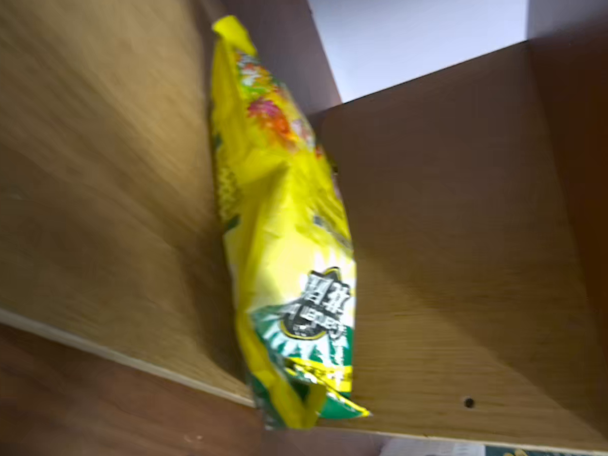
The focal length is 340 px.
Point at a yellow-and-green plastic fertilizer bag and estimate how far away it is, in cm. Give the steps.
Pixel: (280, 207)
Edge pixels: (261, 65), (314, 424)
Size in pixels = √((314 − 261)² + (424 − 65)²) = 363 px
Actual size ≈ 14.1 cm
Distance from the camera = focal length × actual size / size in pixels = 340 × 14.1 / 363 = 13.2 cm
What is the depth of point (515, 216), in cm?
19.6
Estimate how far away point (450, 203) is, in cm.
21.8
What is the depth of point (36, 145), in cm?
9.0
